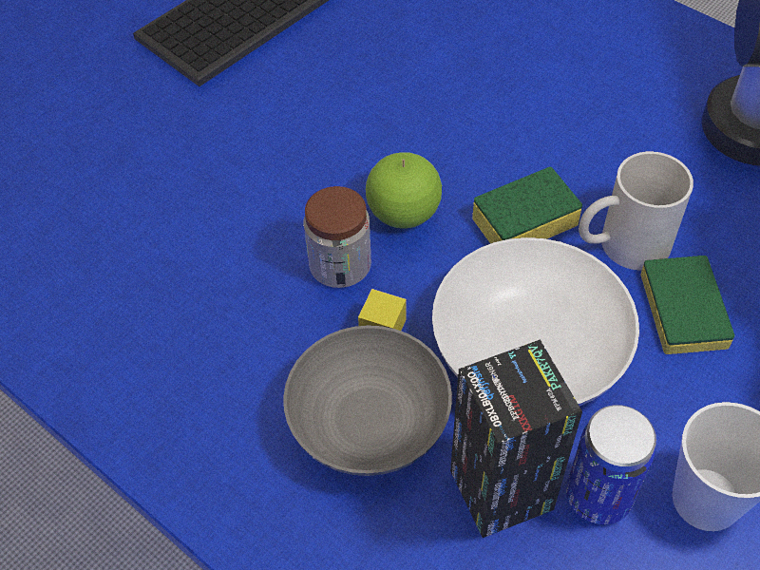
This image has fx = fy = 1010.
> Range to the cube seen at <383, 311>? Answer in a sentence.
In camera coordinates, the cube seen at <383, 311> has a depth of 1.010 m.
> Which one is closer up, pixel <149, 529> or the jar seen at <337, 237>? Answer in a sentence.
Between pixel <149, 529> and the jar seen at <337, 237>, the one more in the foreground is the jar seen at <337, 237>.
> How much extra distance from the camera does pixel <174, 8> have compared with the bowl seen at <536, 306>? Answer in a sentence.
Pixel <174, 8> is farther from the camera than the bowl seen at <536, 306> by 0.276 m.
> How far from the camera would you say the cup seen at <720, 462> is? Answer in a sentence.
The cup seen at <720, 462> lies at roughly 0.924 m from the camera.
